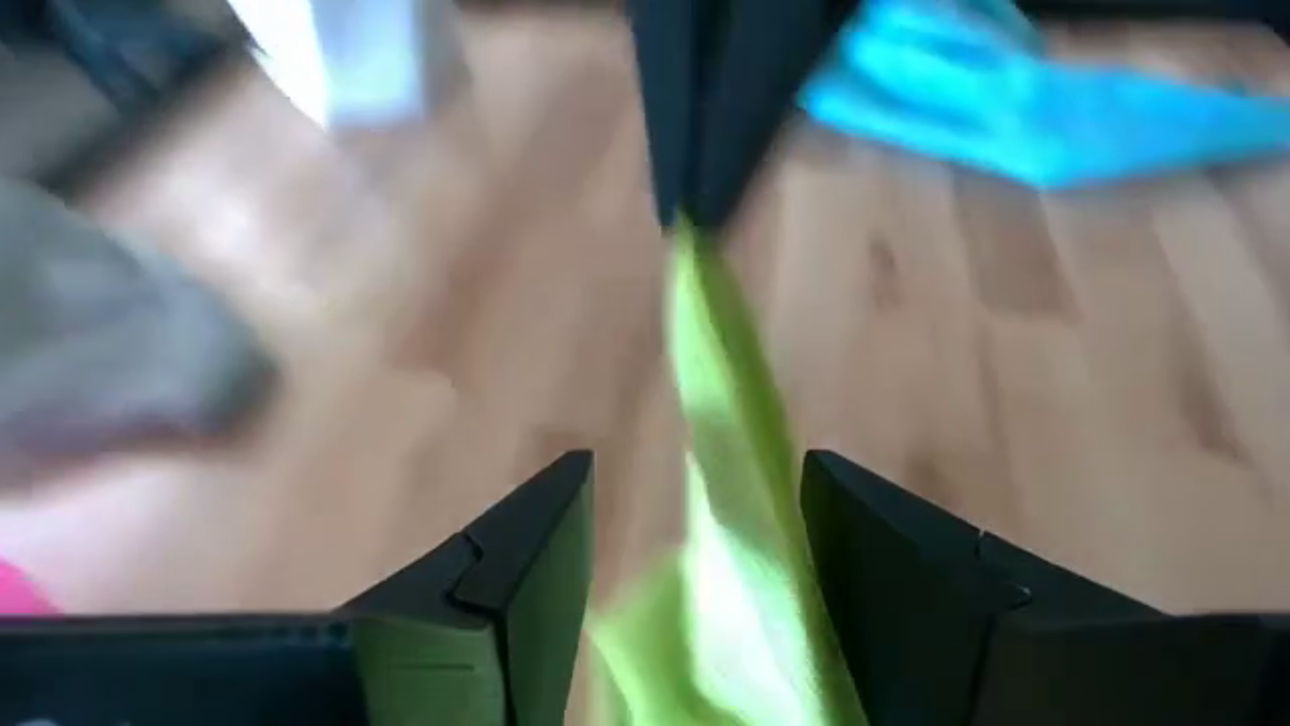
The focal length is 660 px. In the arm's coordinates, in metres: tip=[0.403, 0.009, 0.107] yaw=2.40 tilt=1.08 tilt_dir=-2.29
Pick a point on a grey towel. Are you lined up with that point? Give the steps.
Grey towel: pixel (136, 364)
Going straight down, the gripper lands at: (704, 692)
Gap right in the picture ≈ -0.217 m
Gap up in the picture ≈ 0.112 m
Picture right, in the arm's axes = (cos(yaw), sin(yaw)) = (cos(2.40), sin(2.40)) = (-0.737, 0.675)
Picture up, in the arm's axes = (-sin(yaw), cos(yaw)) = (-0.675, -0.737)
Move = gap right × picture right + gap up × picture up = -0.217 × (-0.737, 0.675) + 0.112 × (-0.675, -0.737) = (0.084, -0.229) m
Goal = tip + move = (0.403, 0.009) + (0.084, -0.229) = (0.487, -0.220) m
Length of the move = √(0.084² + (-0.229)²) = 0.244 m
Lined up (within 0.02 m)? 0.244 ≥ 0.02, so no
